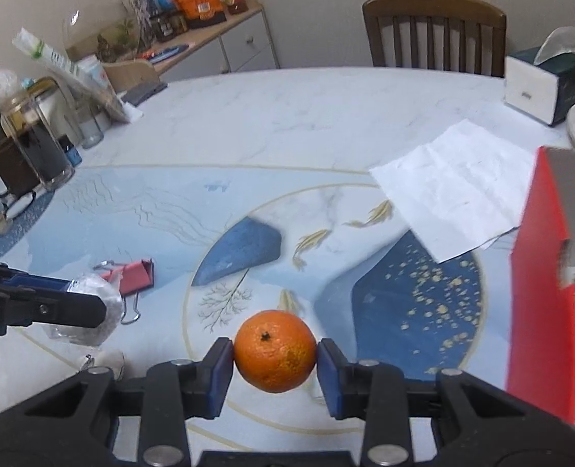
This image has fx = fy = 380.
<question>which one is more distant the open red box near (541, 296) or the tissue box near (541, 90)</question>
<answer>The tissue box</answer>
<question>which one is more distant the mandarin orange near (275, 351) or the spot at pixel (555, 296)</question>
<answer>The spot at pixel (555, 296)</answer>
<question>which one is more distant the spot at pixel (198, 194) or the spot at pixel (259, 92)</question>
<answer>The spot at pixel (259, 92)</answer>
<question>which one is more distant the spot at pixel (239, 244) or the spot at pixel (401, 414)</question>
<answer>The spot at pixel (239, 244)</answer>
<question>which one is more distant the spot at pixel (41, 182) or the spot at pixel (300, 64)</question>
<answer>The spot at pixel (300, 64)</answer>
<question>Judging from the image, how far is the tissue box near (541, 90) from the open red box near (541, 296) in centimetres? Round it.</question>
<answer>35cm</answer>
